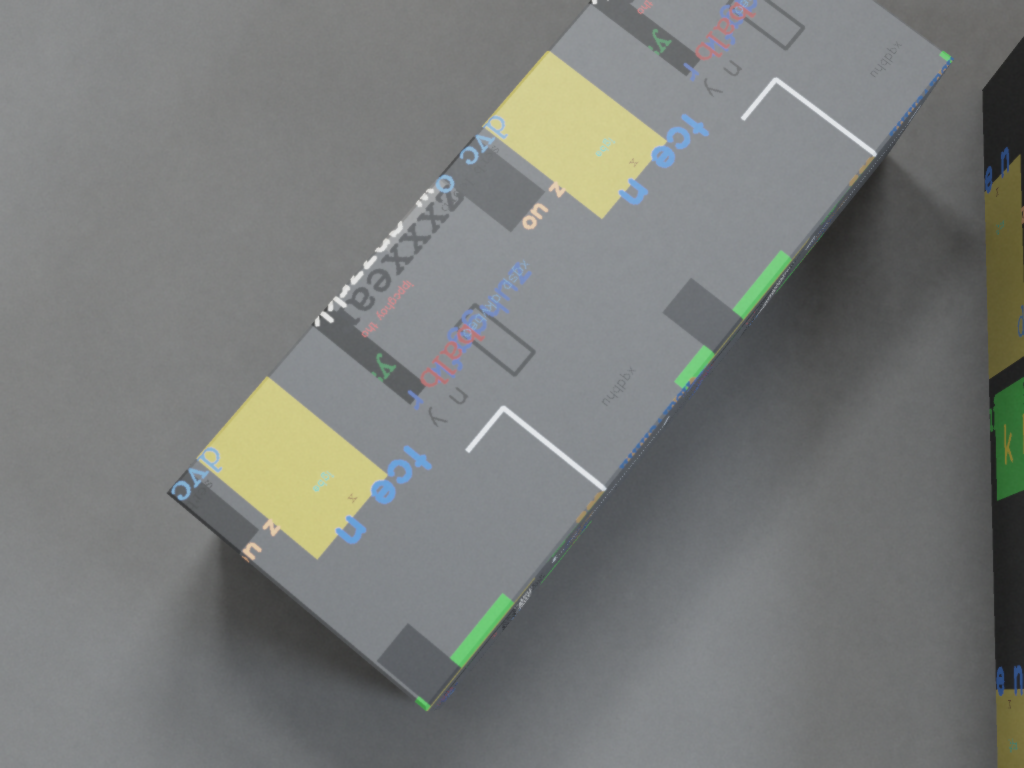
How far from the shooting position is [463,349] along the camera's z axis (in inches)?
14.46

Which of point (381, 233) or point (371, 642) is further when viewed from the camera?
point (381, 233)

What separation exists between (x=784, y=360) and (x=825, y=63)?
0.089 meters

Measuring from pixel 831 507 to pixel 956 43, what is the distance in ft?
0.447

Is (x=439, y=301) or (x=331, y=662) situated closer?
(x=439, y=301)

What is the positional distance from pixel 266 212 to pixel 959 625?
21.5cm

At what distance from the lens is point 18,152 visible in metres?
0.448

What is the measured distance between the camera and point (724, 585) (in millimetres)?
426

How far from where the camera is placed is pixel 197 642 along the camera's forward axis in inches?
16.64

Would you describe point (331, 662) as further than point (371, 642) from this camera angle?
Yes

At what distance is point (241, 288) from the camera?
1.446 ft

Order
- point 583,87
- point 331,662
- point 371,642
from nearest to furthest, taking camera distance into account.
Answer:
point 371,642 → point 583,87 → point 331,662

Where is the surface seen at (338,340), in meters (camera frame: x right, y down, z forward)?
(-0.039, -0.010, 0.368)

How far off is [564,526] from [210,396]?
12.2 centimetres

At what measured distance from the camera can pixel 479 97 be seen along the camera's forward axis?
45.1 cm

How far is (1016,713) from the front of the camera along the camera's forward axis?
15.84 inches

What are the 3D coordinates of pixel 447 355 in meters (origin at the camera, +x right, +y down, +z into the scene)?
(-0.015, -0.006, 0.367)

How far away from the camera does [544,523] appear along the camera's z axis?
0.360 meters

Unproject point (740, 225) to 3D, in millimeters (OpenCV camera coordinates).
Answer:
(52, -36, 373)

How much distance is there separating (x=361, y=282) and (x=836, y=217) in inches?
5.61

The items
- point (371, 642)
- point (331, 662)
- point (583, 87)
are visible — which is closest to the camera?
point (371, 642)

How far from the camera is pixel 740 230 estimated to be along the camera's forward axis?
0.373 m

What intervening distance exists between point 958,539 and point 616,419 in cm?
11.8
